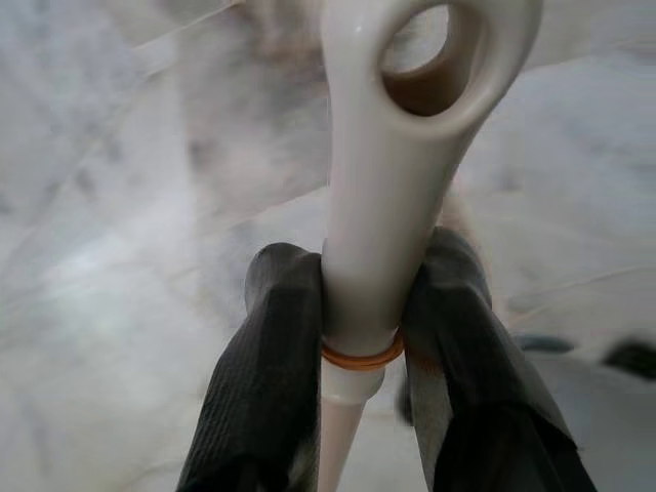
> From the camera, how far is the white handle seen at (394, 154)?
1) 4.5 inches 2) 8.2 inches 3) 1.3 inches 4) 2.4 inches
4) 2.4 inches
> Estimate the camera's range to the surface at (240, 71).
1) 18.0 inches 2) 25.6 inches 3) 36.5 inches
2) 25.6 inches
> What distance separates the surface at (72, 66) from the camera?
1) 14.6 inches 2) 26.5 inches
2) 26.5 inches
